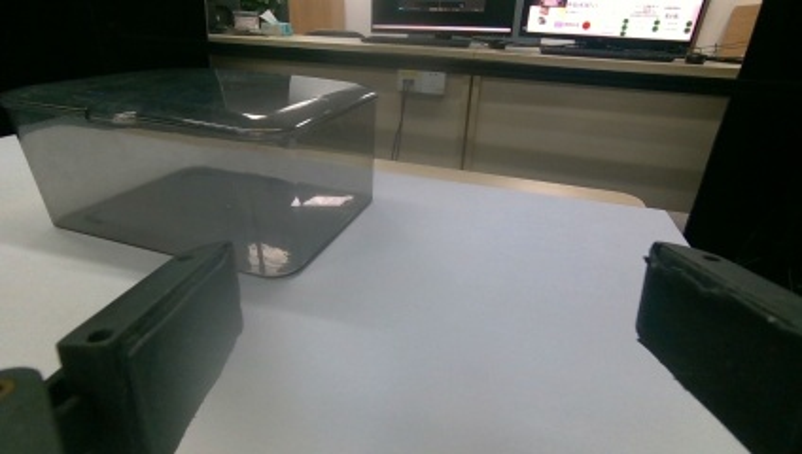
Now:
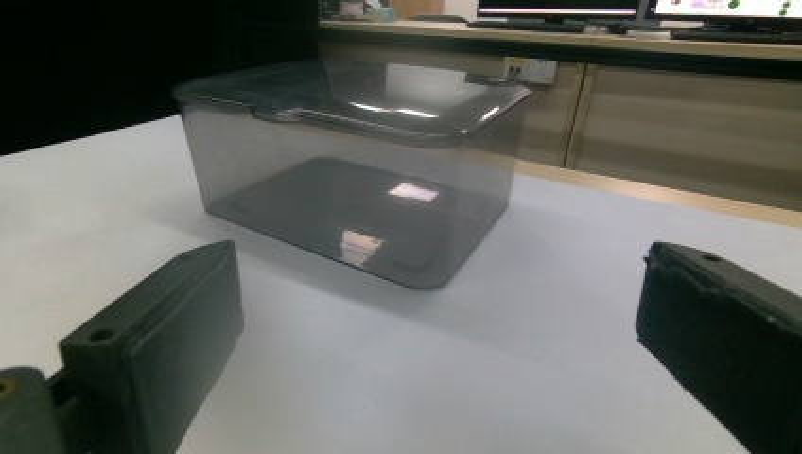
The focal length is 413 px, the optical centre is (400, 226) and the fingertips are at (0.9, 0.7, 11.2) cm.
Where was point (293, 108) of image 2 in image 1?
[127, 111]
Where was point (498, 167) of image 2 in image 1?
[352, 164]
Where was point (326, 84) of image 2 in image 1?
[175, 89]
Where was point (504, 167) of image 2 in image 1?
[359, 164]
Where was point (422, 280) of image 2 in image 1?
[275, 269]
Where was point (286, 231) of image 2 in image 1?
[145, 237]
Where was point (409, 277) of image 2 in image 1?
[262, 267]
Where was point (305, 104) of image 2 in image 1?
[142, 107]
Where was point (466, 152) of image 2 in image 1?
[300, 146]
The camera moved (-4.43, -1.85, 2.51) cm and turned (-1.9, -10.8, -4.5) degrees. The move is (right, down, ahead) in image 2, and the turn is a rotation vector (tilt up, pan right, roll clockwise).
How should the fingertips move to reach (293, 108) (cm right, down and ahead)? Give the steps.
In image 1: (127, 111)
Lens distortion: small
With the camera's turn undone = (127, 111) rotated by (1.9, 10.8, 4.5) degrees = (235, 91)
Parallax in x = 235 - 293 = -58 px
Pixels from centre = 235 - 400 = -165 px
Depth = (focal length * move right - pixels from centre * move ahead) / parallax = (413 * (-4.43) - (-165) * 2.51) / (-58) = (-1829.59 - (-414.15)) / (-58) = -1415.44 / (-58) = 24.4 cm
Right of the camera = (x - centre x) * depth / focal length = (293 - 400) * 24.4 / 413 = -6.3 cm
Down from the camera = (y - centre y) * depth / focal length = (108 - 226) * 24.4 / 413 = -7.0 cm
From the fingertips = (right, down, depth) - fingertips = (-6.3, -7.0, 24.4) - (0.9, 0.7, 11.2) = (-7.2, -7.7, 13.2) cm
Is that point where the fingertips would close? no
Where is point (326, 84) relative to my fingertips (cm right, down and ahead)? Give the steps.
In image 1: (175, 89)
Lens distortion: small
With the camera's turn undone = (175, 89) rotated by (1.9, 10.8, 4.5) degrees = (276, 71)
Parallax in x = 276 - 326 = -50 px
Pixels from centre = 276 - 400 = -124 px
Depth = (focal length * move right - pixels from centre * move ahead) / parallax = (413 * (-4.43) - (-124) * 2.51) / (-50) = (-1829.59 - (-311.24)) / (-50) = -1518.35 / (-50) = 30.4 cm
Right of the camera = (x - centre x) * depth / focal length = (326 - 400) * 30.4 / 413 = -5.4 cm
Down from the camera = (y - centre y) * depth / focal length = (84 - 226) * 30.4 / 413 = -10.5 cm
From the fingertips = (right, down, depth) - fingertips = (-5.4, -10.5, 30.4) - (0.9, 0.7, 11.2) = (-6.3, -11.2, 19.2) cm
Is that point where the fingertips would close? no
